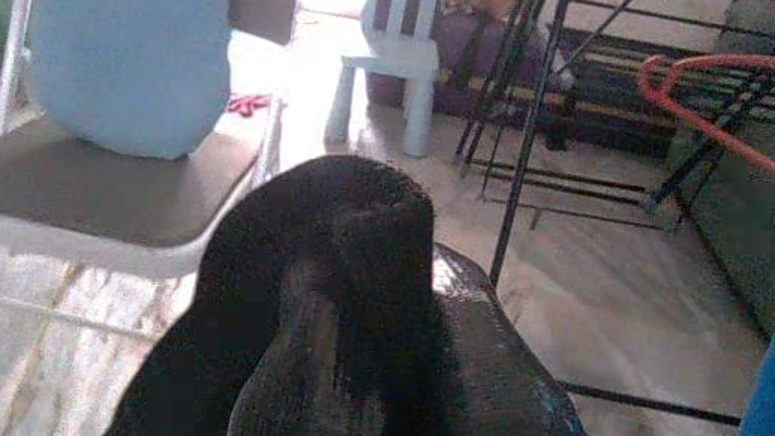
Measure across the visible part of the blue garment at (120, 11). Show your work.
Actual size ≈ 26.5 cm
Endpoints: (36, 8), (227, 15)
Size in the image = √((227 - 36)² + (15 - 8)²) = 191 px
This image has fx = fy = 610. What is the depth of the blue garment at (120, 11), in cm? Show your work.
Distance = focal length × actual size / size in the image = 610 × 26.5 / 191 = 84.6 cm
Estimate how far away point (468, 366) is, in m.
0.064
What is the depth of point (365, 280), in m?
0.067
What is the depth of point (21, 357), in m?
1.081
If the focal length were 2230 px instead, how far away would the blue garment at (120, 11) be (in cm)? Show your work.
Distance = focal length × actual size / size in the image = 2230 × 26.5 / 191 = 309.4 cm
